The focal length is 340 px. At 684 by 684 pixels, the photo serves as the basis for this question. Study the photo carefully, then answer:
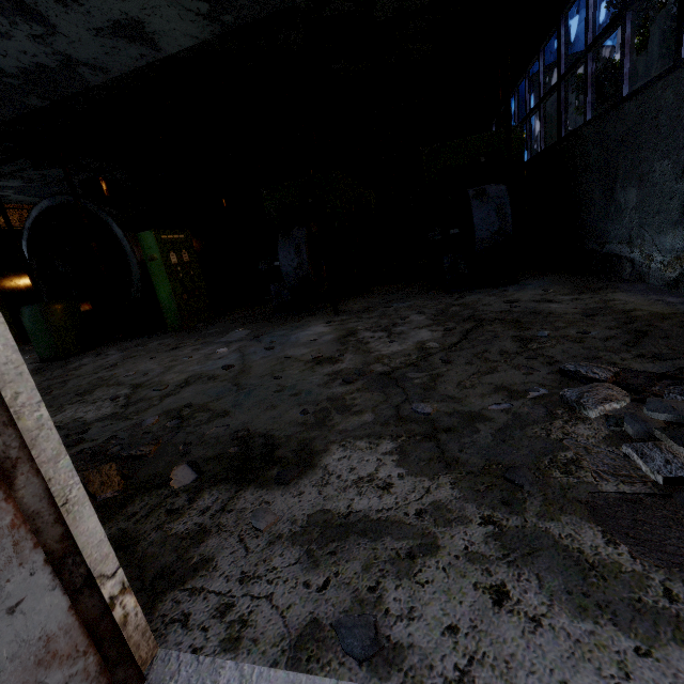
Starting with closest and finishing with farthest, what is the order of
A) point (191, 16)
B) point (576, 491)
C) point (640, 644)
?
point (640, 644) → point (576, 491) → point (191, 16)

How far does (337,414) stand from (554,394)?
1.72 meters

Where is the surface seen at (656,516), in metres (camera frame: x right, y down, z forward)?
(1.39, 0.77, 1.51)

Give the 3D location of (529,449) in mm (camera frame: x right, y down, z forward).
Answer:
(1146, 656, 2090)

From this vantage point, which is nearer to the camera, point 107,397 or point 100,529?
point 100,529

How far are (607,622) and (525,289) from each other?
230 inches

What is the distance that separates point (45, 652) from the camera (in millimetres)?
930

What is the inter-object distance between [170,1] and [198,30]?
43.9 inches

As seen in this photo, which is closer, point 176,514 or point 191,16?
point 176,514

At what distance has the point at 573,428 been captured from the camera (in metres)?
2.21

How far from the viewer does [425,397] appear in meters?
2.97

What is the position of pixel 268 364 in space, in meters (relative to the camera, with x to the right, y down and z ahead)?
(-0.99, 0.31, 4.64)

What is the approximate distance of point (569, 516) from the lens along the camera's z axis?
160 cm

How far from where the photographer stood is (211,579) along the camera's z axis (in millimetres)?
1627

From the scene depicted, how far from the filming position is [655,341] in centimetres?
319

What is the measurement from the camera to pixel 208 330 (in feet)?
26.1

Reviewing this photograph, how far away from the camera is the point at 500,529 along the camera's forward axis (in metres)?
1.60

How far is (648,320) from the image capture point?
3717 mm

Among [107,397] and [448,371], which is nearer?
[448,371]

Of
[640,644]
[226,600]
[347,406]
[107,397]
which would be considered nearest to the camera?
[640,644]

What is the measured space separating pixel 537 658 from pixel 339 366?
3.15 metres

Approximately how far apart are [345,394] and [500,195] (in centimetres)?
526

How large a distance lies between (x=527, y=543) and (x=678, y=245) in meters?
4.92
